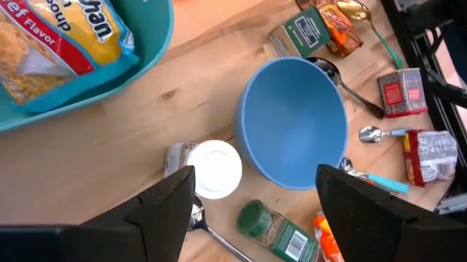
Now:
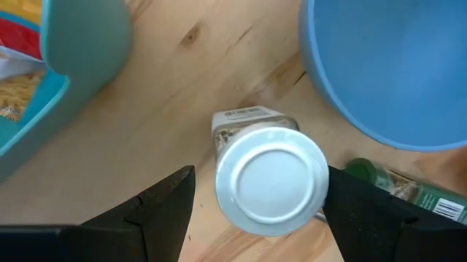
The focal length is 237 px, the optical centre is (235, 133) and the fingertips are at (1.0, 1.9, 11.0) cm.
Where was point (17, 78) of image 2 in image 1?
[49, 76]
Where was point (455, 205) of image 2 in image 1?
[303, 237]
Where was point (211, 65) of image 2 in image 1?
[175, 116]
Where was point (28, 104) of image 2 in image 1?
[39, 95]
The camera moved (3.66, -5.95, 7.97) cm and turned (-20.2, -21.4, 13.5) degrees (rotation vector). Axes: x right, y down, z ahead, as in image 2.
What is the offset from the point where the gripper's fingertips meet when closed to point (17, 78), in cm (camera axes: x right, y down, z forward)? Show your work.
Same point in image 1: (49, 76)
Lens distortion: small
Without the rotation = (49, 76) rotated by (20.2, 21.4, -13.5) degrees = (136, 32)
Disparity in x = 136 - 17 = 119 px
Pixels from centre = 136 - 235 = -99 px
Depth = (focal length * move right - pixels from centre * move ahead) / disparity = (237 * 3.66 - (-99) * 7.97) / 119 = (867.42 - (-789.03)) / 119 = 1656.45 / 119 = 13.9 cm
Right of the camera = (x - centre x) * depth / focal length = (17 - 235) * 13.9 / 237 = -12.8 cm
Down from the camera = (y - centre y) * depth / focal length = (78 - 133) * 13.9 / 237 = -3.2 cm
Offset = (right, down, depth) - fingertips = (-12.8, -3.2, 13.9) - (1.0, 1.9, 11.0) = (-13.8, -5.1, 2.9) cm
Between the fingers? no
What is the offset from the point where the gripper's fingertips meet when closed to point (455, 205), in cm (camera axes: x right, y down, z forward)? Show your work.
Same point in image 1: (303, 237)
Lens distortion: small
Without the rotation = (303, 237) rotated by (20.2, 21.4, -13.5) degrees = (422, 127)
Disparity in y = 127 - 205 = -78 px
Pixels from centre = 127 - 133 = -6 px
Depth = (focal length * move down - pixels from centre * move ahead) / disparity = (237 * (-5.95) - (-6) * 7.97) / (-78) = (-1410.15 - (-47.82)) / (-78) = -1362.33 / (-78) = 17.5 cm
Right of the camera: about 16.5 cm
Down from the camera: about 5.4 cm
Offset = (right, down, depth) - fingertips = (16.5, 5.4, 17.5) - (1.0, 1.9, 11.0) = (15.5, 3.5, 6.5) cm
Between the fingers? no
